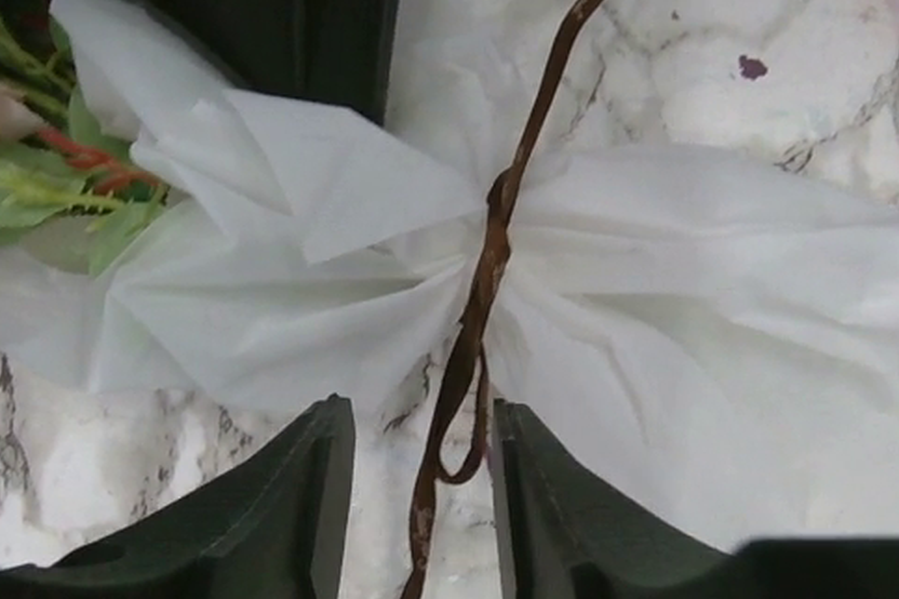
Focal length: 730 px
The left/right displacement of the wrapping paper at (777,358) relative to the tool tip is 3.8 inches to the right.
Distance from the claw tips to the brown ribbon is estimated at 2.9 inches.
